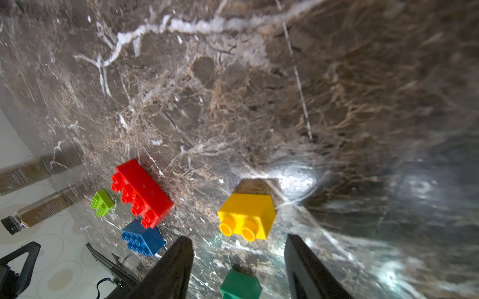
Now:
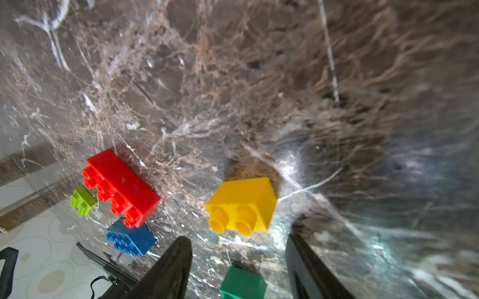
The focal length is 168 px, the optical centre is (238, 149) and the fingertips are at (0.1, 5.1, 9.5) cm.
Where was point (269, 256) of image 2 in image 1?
[264, 260]
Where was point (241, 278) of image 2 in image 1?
[240, 281]
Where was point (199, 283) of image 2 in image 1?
[201, 286]
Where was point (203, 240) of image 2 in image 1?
[207, 244]
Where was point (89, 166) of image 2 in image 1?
[117, 172]
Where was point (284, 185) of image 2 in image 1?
[275, 198]
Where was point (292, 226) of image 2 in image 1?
[282, 233]
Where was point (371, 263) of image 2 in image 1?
[346, 268]
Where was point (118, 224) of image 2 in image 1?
[133, 225]
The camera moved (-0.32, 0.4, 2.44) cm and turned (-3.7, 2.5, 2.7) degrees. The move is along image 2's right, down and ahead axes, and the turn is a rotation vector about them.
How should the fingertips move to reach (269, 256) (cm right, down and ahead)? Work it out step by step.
Match in image 1: (264, 260)
Lens distortion: small
Corrected for the turn = (264, 260) rotated by (3.7, -2.5, -2.7) degrees = (260, 243)
Disparity in y = 243 - 256 = -13 px
Pixels from centre = 243 - 149 = 94 px
Depth = (focal length * move down - pixels from centre * move ahead) / disparity = (168 * 0.4 - 94 * 2.44) / (-13) = (67.2 - 229.36) / (-13) = -162.16 / (-13) = 12.5 cm
Right of the camera: about 2.3 cm
Down from the camera: about 7.5 cm
Offset = (right, down, depth) - fingertips = (2.3, 7.5, 12.5) - (0.1, 5.1, 9.5) = (2.2, 2.4, 3.0) cm
Is that point where the fingertips would close? no
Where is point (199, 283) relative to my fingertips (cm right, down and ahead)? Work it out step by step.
Match in image 1: (201, 286)
Lens distortion: small
Corrected for the turn = (201, 286) rotated by (3.7, -2.5, -2.7) degrees = (201, 272)
Disparity in y = 272 - 283 = -11 px
Pixels from centre = 272 - 149 = 123 px
Depth = (focal length * move down - pixels from centre * move ahead) / disparity = (168 * 0.4 - 123 * 2.44) / (-11) = (67.2 - 300.12) / (-11) = -232.92 / (-11) = 21.2 cm
Right of the camera: about -4.9 cm
Down from the camera: about 15.8 cm
Offset = (right, down, depth) - fingertips = (-4.9, 15.8, 21.2) - (0.1, 5.1, 9.5) = (-5.0, 10.7, 11.7) cm
Is that point where the fingertips would close? no
